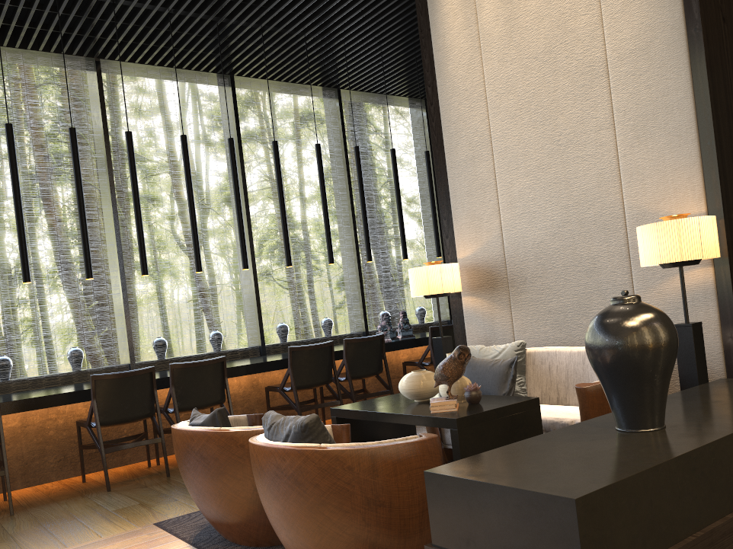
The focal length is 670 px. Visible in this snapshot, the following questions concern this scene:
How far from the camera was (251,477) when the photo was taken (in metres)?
3.00

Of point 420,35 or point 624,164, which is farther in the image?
point 420,35

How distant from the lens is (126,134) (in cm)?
593

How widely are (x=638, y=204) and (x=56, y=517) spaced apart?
3986 mm

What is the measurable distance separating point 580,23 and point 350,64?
420 cm

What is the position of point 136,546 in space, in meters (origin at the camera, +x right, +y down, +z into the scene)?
(-1.17, 1.37, 3.34)

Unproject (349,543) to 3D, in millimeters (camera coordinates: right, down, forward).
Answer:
(-61, 950, 2335)

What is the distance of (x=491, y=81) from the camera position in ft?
15.7

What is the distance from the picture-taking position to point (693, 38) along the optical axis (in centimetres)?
364

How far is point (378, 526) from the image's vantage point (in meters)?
2.32

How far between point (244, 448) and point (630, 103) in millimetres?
2883

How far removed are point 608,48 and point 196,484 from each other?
11.0 feet

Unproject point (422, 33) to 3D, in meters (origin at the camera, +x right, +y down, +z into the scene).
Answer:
(0.43, -1.85, 5.30)

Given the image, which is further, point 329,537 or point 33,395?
point 33,395

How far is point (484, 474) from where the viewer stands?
77.8 inches

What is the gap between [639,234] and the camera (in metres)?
3.49

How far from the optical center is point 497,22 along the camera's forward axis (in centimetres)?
471

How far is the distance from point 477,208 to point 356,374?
205 centimetres

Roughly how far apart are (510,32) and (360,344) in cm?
290

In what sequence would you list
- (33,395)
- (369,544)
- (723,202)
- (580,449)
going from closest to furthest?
(580,449), (369,544), (723,202), (33,395)

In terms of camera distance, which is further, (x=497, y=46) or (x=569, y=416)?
(x=497, y=46)

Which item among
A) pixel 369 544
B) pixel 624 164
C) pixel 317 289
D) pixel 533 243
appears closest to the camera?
pixel 369 544

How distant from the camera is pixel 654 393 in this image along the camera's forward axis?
228 centimetres
